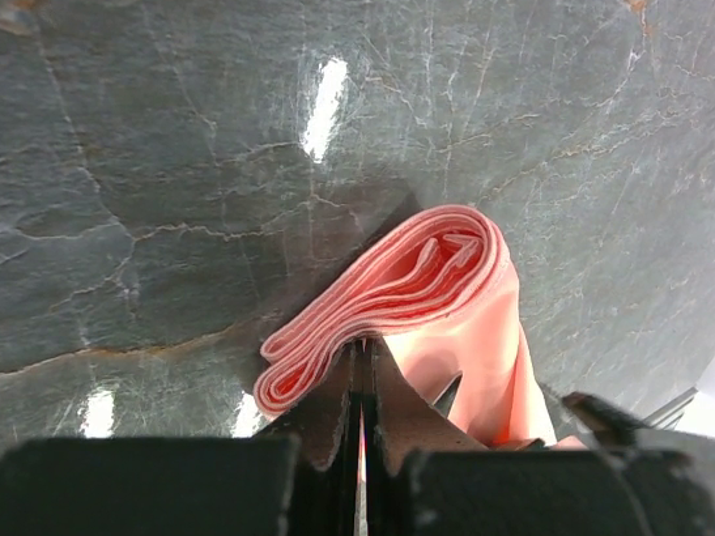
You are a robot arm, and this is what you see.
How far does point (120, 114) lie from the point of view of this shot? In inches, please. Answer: 3.5 inches
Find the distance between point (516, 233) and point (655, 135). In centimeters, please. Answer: 9.5 centimeters
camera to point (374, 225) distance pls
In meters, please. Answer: 0.140 meters
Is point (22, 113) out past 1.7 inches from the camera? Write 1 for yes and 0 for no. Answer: 1
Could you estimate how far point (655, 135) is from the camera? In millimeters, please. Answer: 226 millimeters
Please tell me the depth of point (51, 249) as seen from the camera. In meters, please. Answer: 0.091 meters
